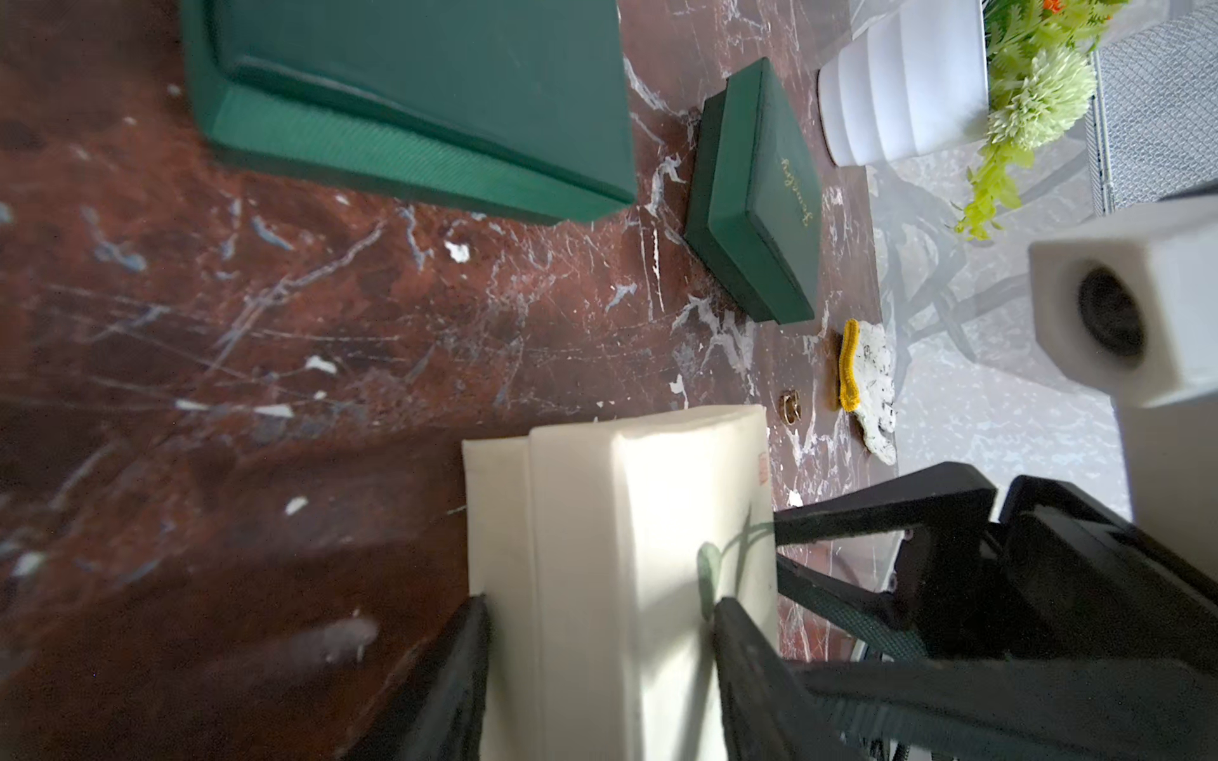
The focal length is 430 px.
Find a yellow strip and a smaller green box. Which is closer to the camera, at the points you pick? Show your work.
Yellow strip: at (852, 400), depth ≈ 37.7 cm
Smaller green box: at (755, 194), depth ≈ 17.3 cm
Depths: 17.3 < 37.7
Answer: smaller green box
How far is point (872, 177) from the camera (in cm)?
61.6
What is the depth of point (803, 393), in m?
0.310
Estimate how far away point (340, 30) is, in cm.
6.1
